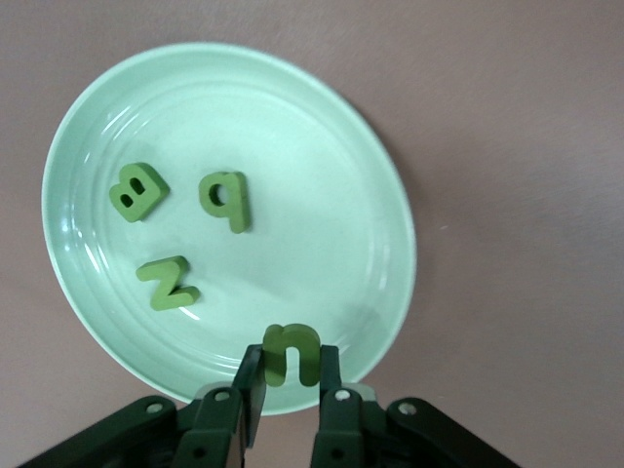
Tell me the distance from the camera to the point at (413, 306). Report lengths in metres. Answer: 0.211 m.
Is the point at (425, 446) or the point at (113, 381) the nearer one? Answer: The point at (425, 446).
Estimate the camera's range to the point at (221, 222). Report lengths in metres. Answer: 0.211 m.
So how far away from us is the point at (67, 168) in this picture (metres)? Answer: 0.199 m.
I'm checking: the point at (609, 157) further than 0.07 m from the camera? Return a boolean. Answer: True
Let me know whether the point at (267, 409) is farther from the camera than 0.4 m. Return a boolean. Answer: False
